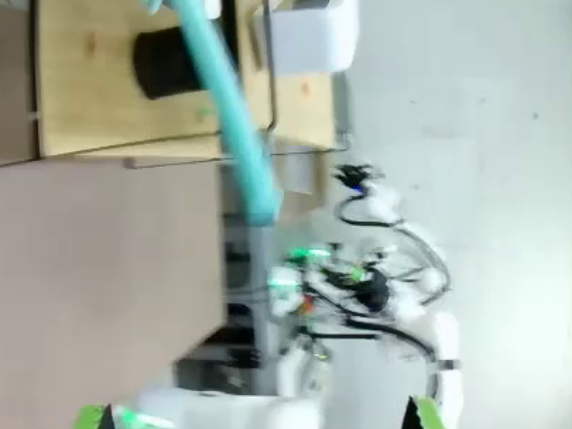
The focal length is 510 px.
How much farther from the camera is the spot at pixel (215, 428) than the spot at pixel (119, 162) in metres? 0.228 metres
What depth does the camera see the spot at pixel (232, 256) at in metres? 2.653 metres
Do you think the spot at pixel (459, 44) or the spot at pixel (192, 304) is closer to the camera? the spot at pixel (192, 304)
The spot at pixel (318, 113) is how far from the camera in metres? 0.614 metres
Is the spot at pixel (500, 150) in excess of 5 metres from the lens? nope
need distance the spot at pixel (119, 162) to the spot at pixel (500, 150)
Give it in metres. 3.347 metres
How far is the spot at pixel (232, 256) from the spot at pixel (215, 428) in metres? 1.655 metres
